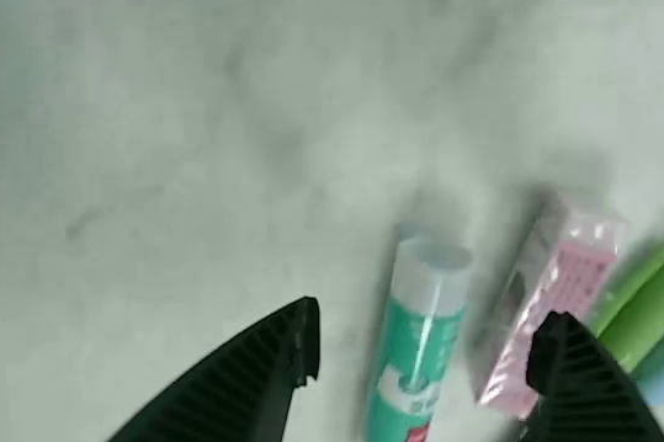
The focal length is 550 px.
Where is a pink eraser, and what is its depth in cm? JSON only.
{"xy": [575, 239], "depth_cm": 13.2}
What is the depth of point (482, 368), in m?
0.16
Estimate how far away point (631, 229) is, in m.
0.15
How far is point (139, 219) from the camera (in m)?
0.15
